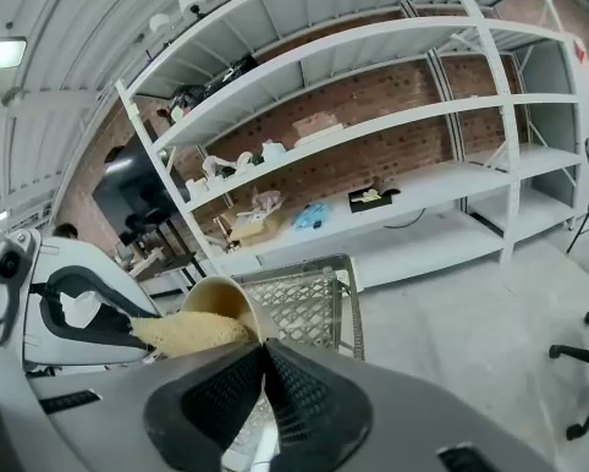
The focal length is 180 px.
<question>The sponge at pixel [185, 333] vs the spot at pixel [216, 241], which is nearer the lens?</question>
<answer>Pretty sure it's the sponge at pixel [185, 333].</answer>
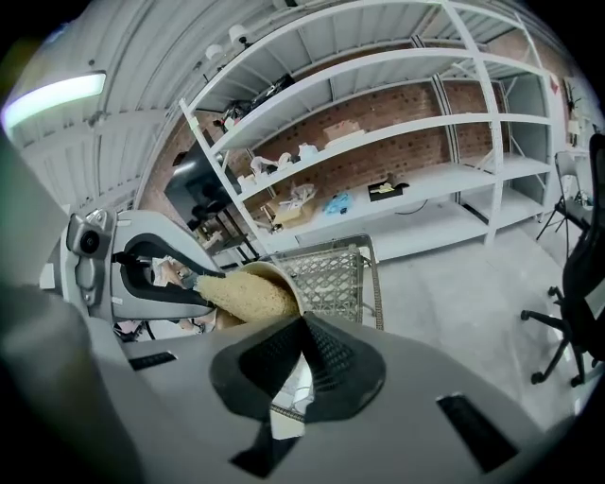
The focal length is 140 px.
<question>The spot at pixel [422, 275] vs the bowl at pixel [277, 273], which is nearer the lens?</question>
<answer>Pretty sure it's the bowl at pixel [277, 273].</answer>
